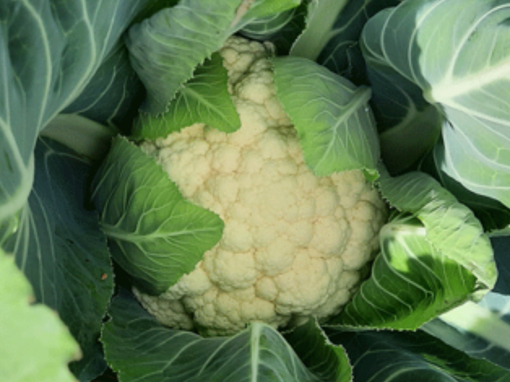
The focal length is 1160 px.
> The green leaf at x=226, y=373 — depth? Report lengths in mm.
609 millimeters
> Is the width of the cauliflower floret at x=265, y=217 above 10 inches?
No
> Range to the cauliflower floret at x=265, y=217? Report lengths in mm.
682 millimeters
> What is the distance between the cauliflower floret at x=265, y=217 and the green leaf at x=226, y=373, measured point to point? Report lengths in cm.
11.2 centimeters
